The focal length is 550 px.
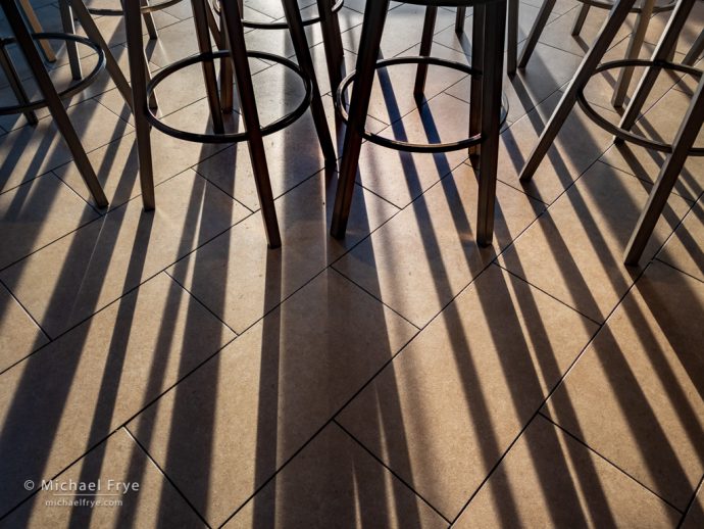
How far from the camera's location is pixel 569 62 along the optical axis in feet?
9.16

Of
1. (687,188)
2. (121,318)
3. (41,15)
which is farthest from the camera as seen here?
(41,15)

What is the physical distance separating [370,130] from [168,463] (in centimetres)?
154

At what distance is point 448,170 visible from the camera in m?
2.15

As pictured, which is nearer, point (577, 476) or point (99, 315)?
point (577, 476)

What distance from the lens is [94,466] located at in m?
1.30

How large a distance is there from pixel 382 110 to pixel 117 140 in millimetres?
1122

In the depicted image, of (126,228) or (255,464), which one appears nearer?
(255,464)

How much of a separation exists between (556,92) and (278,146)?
135 centimetres

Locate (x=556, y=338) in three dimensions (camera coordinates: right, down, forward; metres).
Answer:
(0.59, 0.21, 1.60)

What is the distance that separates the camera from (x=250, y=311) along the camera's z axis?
164 centimetres

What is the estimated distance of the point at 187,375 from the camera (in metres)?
1.48

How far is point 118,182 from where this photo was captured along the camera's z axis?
2.08m

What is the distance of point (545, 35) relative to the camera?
3.03 metres

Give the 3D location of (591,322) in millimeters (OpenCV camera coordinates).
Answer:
(711, 171, 1635)

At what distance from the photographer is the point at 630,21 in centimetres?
314

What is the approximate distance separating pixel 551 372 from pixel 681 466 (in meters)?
0.36

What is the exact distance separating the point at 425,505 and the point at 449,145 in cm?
96

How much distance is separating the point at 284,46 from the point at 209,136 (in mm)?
1495

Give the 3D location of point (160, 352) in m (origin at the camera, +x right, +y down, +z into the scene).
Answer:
(-0.53, 0.25, 1.54)

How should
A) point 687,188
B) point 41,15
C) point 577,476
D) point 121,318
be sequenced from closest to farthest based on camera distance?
point 577,476
point 121,318
point 687,188
point 41,15

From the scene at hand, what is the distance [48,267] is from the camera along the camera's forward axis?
1.76m
